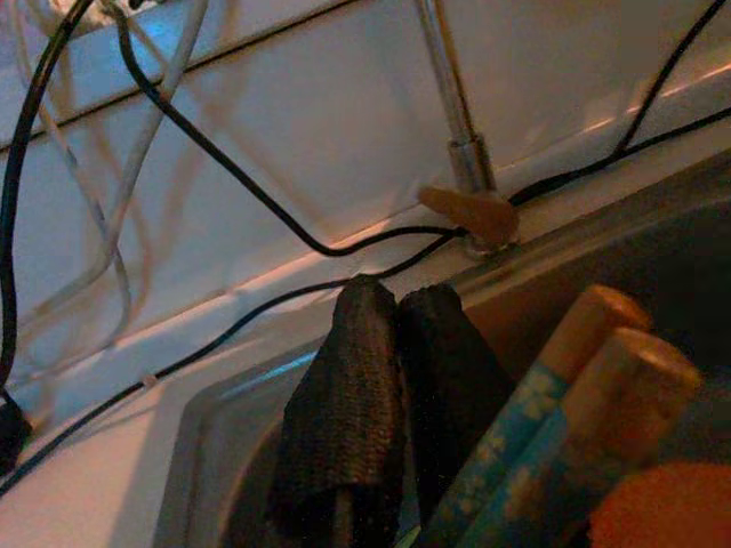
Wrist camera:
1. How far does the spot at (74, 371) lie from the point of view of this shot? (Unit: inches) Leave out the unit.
14.2
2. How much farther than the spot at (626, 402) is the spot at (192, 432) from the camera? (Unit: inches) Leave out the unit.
9.6
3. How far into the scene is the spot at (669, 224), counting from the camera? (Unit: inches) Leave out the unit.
12.3
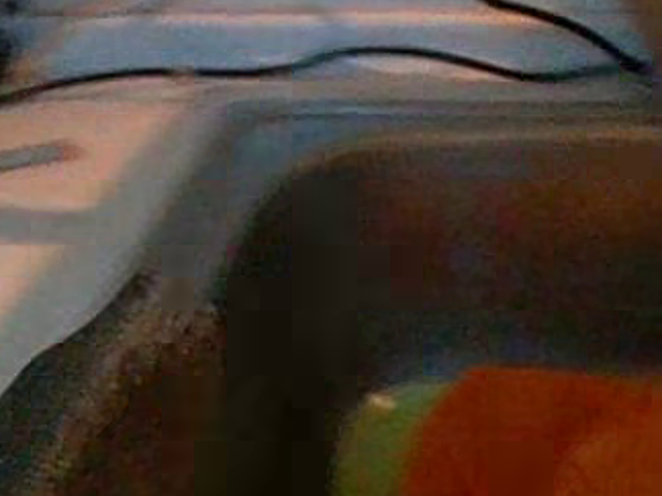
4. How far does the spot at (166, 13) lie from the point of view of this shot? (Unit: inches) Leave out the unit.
20.7
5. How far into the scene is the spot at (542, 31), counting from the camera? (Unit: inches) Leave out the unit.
19.7
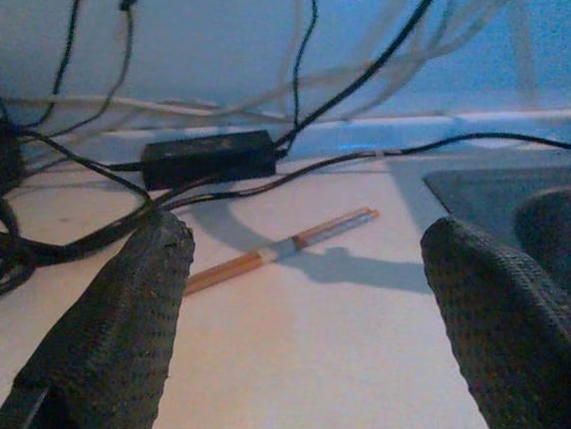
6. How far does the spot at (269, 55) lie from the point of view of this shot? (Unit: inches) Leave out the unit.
15.2
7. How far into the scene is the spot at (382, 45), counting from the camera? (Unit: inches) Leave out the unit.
15.0
